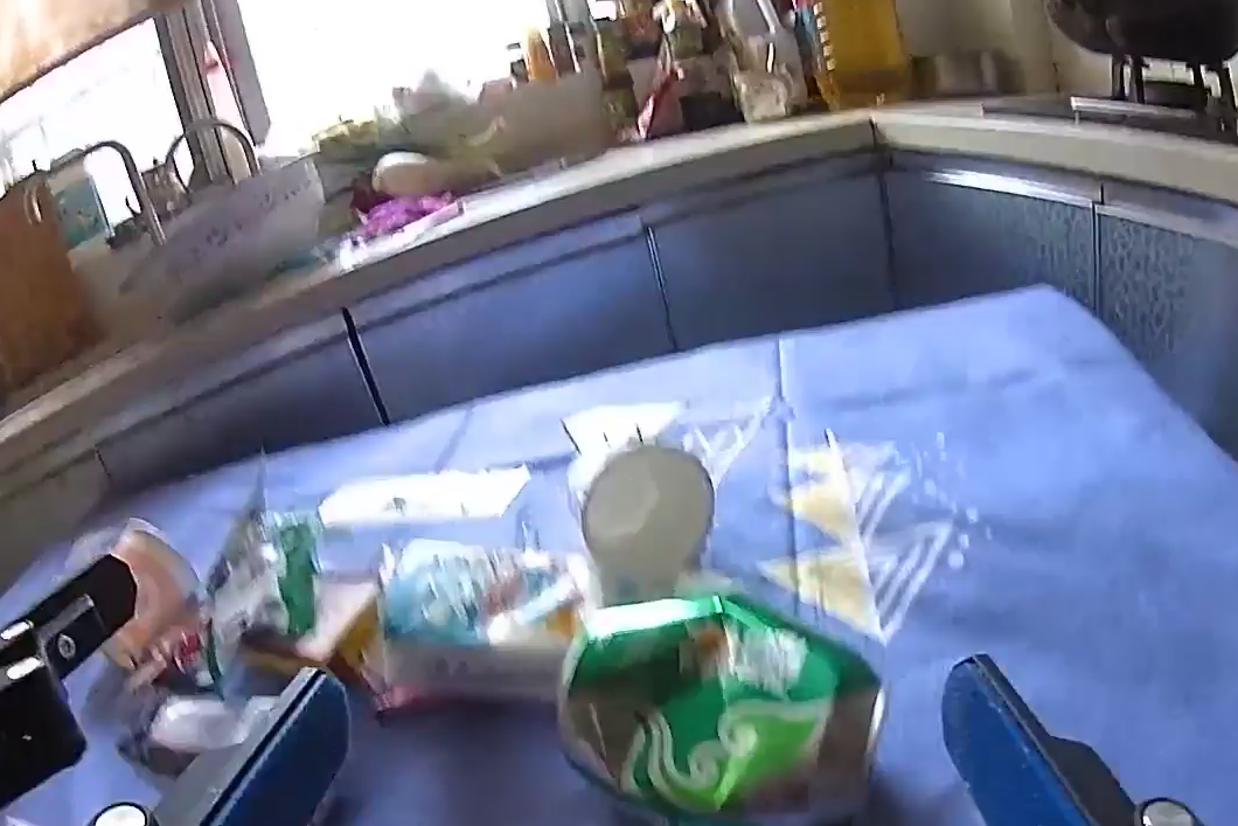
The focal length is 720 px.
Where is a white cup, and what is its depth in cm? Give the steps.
Pixel: (646, 521)
Edges: (580, 529), (714, 512)
Span in the image = sqrt((714 - 580)^2 + (529 - 512)^2) = 135 px
Real span: about 7.0 cm
Depth = focal length * real span / span in the image = 720 * 7.0 / 135 = 37.3 cm
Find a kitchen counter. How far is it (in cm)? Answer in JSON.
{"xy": [751, 160], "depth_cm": 87.5}
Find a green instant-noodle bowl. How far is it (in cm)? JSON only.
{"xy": [722, 714], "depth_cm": 21.4}
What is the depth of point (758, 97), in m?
1.058
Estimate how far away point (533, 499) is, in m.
0.448
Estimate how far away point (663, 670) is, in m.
0.231
